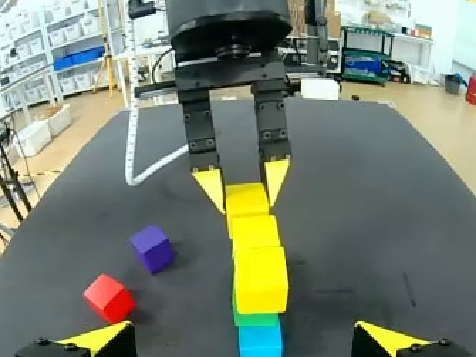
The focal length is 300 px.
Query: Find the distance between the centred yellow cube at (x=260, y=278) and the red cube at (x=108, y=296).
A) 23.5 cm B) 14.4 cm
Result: B)
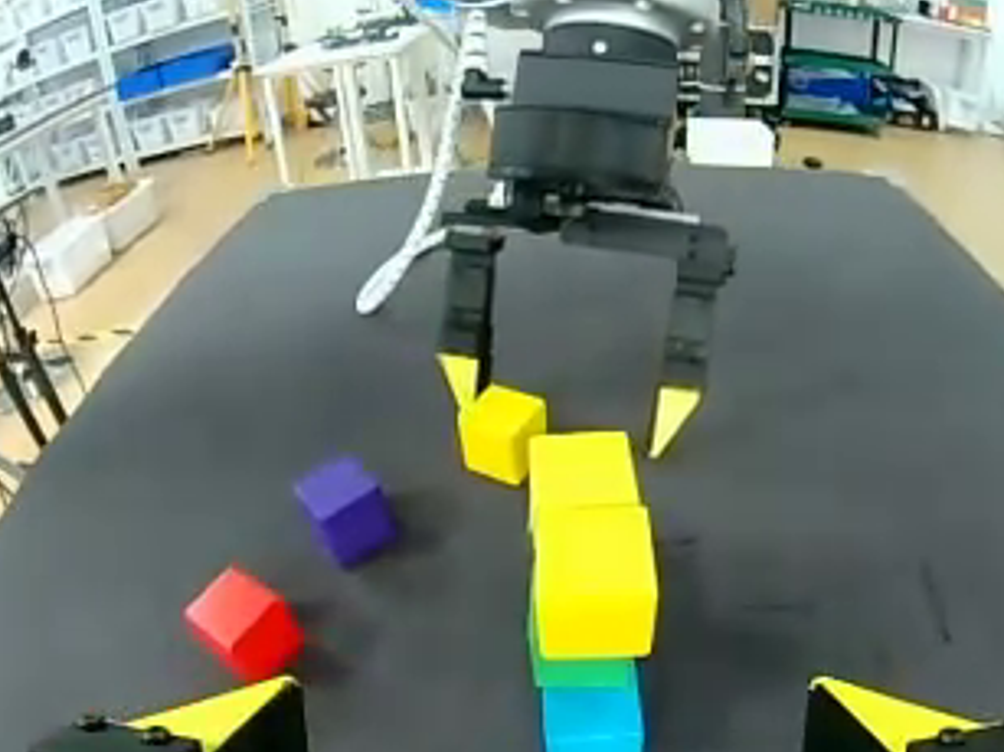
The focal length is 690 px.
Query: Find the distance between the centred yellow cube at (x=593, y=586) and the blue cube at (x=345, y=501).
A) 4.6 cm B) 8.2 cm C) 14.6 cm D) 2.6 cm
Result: C)
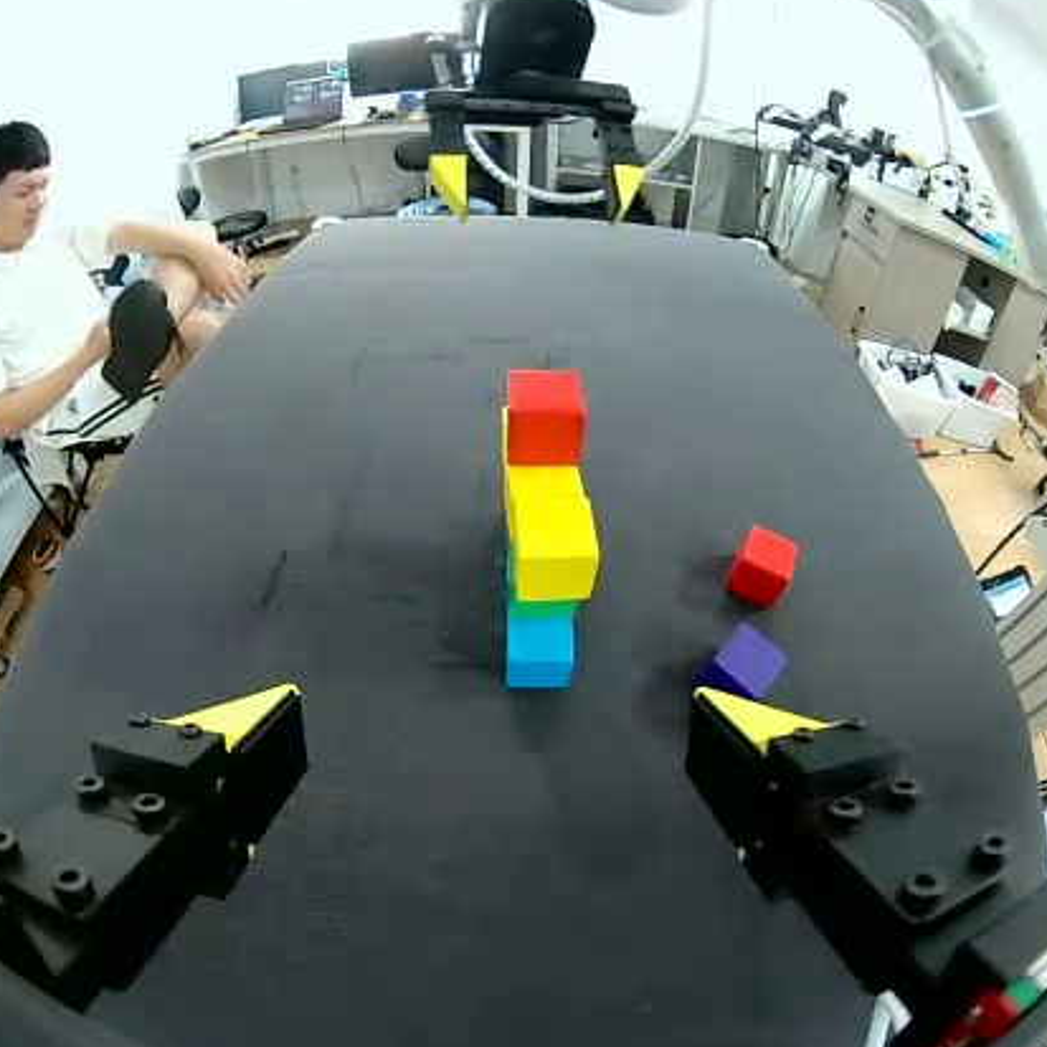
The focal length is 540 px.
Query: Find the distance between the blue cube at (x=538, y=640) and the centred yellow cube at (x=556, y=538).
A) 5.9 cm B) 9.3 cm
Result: A)
